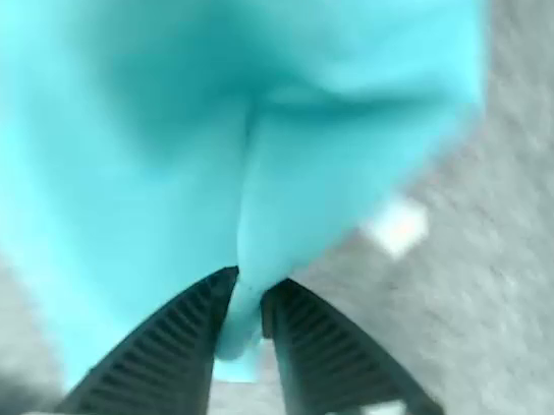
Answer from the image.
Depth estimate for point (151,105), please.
7.5 in.

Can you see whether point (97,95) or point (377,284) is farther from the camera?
Point (377,284).

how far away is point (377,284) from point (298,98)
3.8 in.

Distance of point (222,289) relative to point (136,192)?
3.7 in.

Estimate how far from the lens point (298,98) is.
7.4 in.

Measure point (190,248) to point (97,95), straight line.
3.0 in.

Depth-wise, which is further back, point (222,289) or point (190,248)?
Point (190,248).

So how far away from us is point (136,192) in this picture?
7.9 in.

